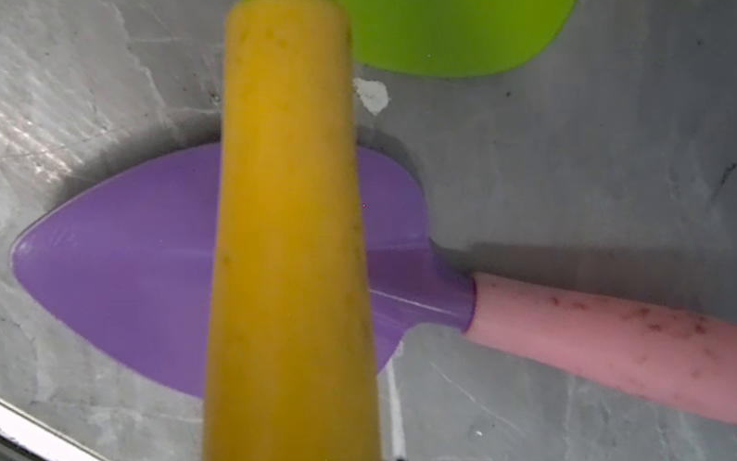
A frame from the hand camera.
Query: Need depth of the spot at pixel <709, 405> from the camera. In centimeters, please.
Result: 17.5
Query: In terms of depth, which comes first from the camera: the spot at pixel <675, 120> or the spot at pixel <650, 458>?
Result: spot at pixel <675, 120>
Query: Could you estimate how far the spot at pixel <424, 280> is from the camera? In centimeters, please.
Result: 17.0
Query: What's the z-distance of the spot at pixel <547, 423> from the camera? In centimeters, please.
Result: 20.7
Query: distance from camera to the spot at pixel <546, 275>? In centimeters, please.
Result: 18.8
